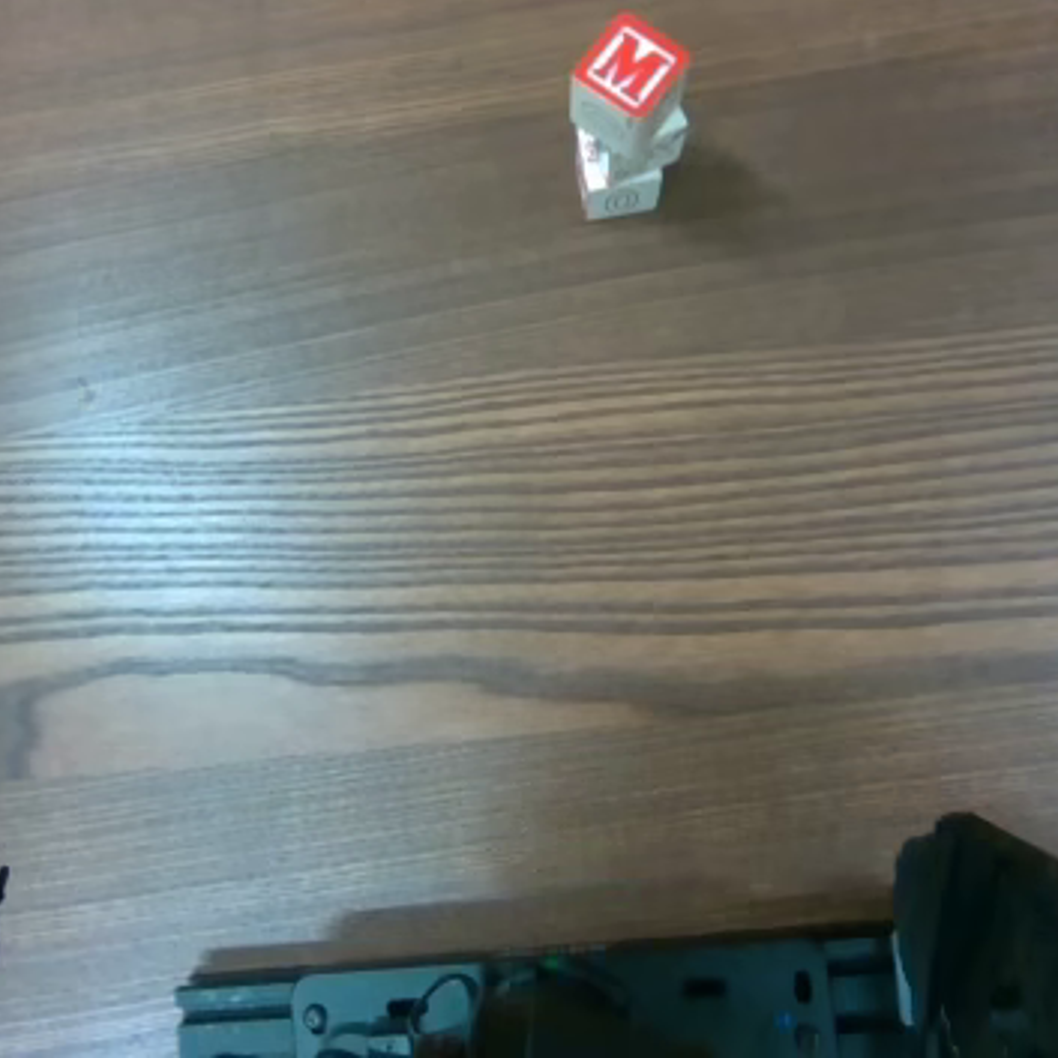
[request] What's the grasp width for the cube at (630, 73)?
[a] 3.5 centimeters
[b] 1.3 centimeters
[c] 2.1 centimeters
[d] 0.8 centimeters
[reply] a
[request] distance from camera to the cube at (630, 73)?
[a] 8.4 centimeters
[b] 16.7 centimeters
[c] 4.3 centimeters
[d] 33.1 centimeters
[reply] d
